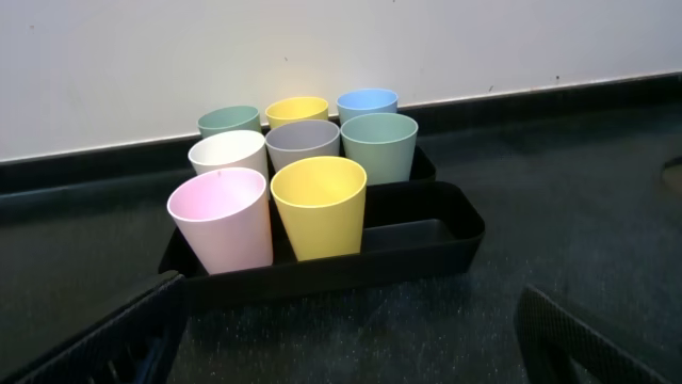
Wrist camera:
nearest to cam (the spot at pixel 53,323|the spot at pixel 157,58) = The spot at pixel 53,323
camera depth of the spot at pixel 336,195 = 29.6 cm
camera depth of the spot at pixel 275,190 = 26.1 cm
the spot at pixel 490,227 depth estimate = 33.2 cm
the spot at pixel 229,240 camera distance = 24.6 cm
